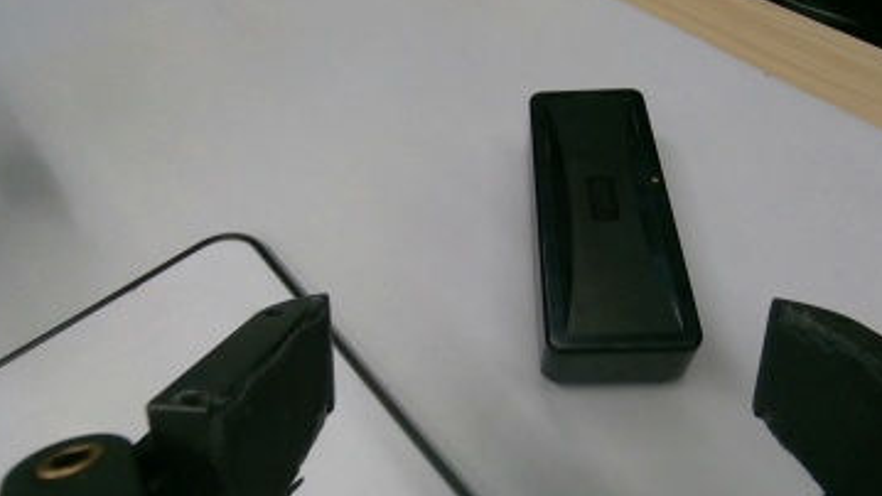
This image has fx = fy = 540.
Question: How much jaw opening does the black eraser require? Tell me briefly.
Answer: 4.8 centimetres, roughly.

